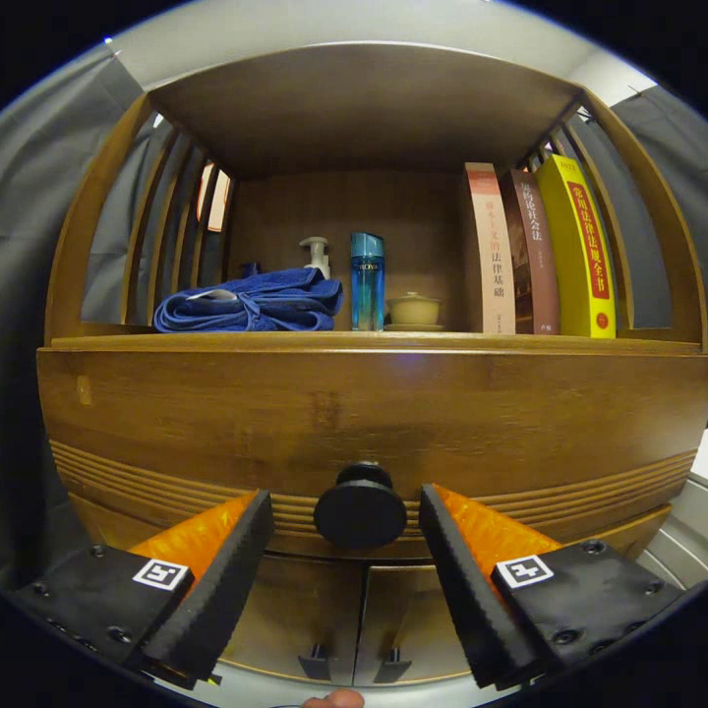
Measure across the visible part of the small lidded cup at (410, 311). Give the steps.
Actual size ≈ 8.1 cm
Edge pixels: (390, 311), (440, 311)
Size in pixels = 440 - 390 = 50 px
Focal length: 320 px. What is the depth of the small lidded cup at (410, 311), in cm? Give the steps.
Distance = focal length × actual size / size in pixels = 320 × 8.1 / 50 = 51.8 cm
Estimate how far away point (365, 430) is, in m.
0.177
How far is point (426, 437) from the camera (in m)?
0.174
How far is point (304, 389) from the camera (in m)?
0.180
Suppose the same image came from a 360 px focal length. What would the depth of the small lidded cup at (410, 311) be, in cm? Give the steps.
Distance = focal length × actual size / size in pixels = 360 × 8.1 / 50 = 58.3 cm
